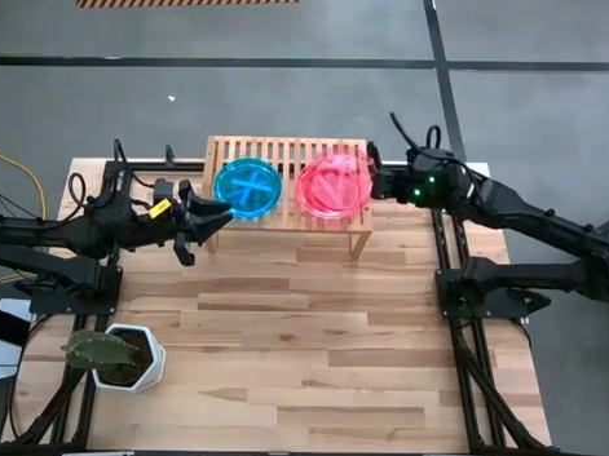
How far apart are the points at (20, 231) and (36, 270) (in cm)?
16.6
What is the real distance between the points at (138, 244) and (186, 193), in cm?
13.5
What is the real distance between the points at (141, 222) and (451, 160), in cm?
54.1
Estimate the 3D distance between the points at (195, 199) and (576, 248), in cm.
64.6
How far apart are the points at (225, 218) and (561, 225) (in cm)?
56.1
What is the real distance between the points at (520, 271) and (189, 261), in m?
0.659
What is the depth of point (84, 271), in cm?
90.3
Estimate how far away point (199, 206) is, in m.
0.745
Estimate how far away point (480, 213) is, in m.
0.699
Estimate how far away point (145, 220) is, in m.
0.723
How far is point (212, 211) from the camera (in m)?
0.753
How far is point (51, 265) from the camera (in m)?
0.857
